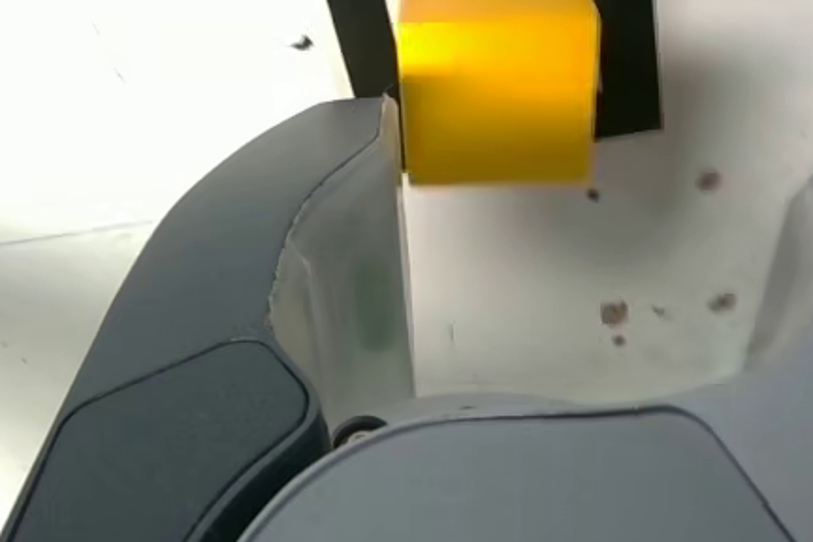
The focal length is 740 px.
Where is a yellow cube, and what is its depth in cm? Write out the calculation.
Position in the image: (495, 36)
Opposite edges: (399, 72), (595, 72)
Span in the image = 595 - 399 = 196 px
True span ≈ 4.1 cm
Depth = focal length * true span / span in the image = 740 * 4.1 / 196 = 15.5 cm
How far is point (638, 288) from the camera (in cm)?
27.6
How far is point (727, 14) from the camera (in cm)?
22.1
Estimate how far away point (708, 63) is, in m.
0.23
